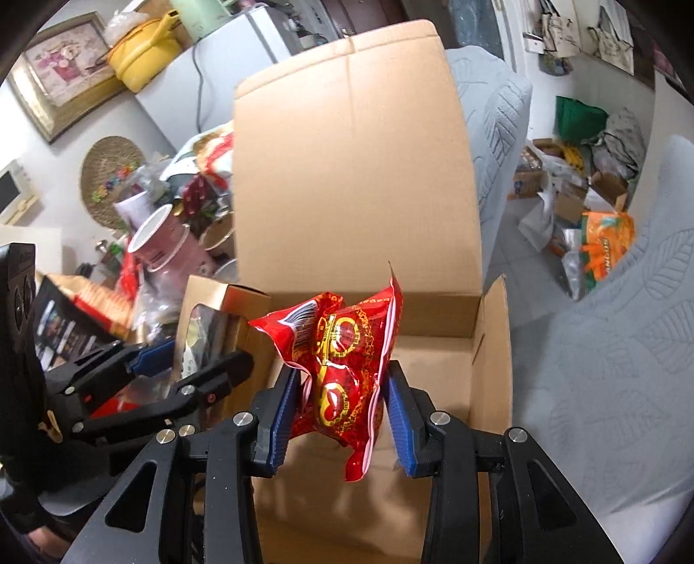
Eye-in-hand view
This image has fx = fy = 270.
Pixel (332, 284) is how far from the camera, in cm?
22.4 centimetres.
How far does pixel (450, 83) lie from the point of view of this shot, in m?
Approximately 0.146 metres.
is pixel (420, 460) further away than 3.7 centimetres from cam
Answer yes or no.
yes
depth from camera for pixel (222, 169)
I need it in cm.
It's 24.9 centimetres away.
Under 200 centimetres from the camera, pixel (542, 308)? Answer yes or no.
yes
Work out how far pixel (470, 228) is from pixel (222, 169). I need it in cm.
It comes to 25.3 centimetres.
